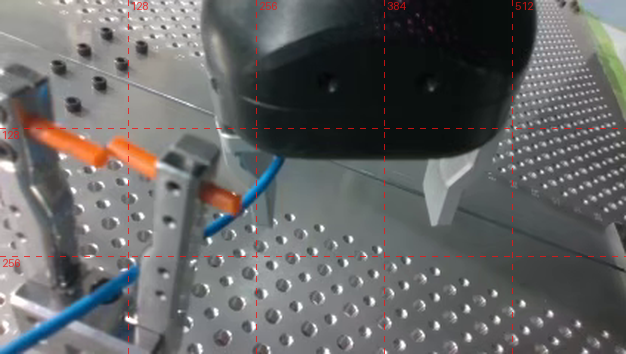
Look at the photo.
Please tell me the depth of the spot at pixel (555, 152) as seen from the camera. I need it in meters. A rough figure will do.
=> 0.45
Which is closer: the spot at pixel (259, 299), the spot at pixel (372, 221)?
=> spot at pixel (259, 299)
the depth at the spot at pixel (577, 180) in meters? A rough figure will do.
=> 0.42
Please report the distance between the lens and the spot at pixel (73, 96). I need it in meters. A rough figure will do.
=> 0.30
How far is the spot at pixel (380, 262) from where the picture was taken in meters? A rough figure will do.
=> 0.28
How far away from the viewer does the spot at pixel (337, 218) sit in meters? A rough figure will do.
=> 0.30
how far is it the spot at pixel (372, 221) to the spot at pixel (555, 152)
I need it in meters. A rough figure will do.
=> 0.25
